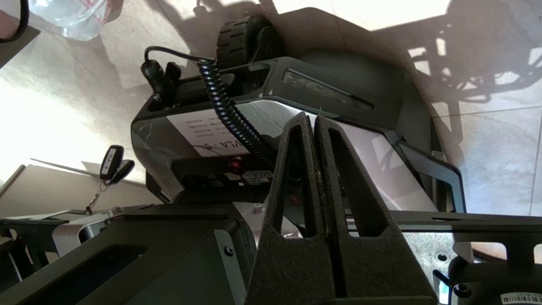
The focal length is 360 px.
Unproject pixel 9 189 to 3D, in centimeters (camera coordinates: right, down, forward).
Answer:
(-88.3, 12.6, 124.3)

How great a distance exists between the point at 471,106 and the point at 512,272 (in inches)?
18.81

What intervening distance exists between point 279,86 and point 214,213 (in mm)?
160

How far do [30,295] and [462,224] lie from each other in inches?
13.96

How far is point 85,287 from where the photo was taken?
350mm

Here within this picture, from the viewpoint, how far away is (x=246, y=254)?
362 mm

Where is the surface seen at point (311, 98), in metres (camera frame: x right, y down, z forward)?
(0.048, -0.063, 0.419)

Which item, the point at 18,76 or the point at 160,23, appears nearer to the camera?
the point at 160,23

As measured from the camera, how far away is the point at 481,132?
66.9 cm

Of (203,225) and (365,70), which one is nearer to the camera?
(203,225)

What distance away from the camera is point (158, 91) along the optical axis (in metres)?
0.49

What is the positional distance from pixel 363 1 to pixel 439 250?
0.42 meters

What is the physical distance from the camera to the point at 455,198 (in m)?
0.49

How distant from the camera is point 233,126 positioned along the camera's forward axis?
42.6cm

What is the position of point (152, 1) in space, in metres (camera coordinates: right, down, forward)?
(-0.216, -0.274, 0.650)

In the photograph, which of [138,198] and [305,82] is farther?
[138,198]

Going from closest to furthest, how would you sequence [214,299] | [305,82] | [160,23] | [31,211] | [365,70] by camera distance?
[214,299], [305,82], [365,70], [160,23], [31,211]

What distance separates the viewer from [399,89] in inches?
21.14

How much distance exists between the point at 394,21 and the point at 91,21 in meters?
0.49

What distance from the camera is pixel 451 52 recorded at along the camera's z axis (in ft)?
1.85

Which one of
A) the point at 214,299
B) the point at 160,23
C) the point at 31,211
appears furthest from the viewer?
the point at 31,211

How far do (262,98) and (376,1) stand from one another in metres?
0.28

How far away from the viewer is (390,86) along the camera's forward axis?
0.53 meters
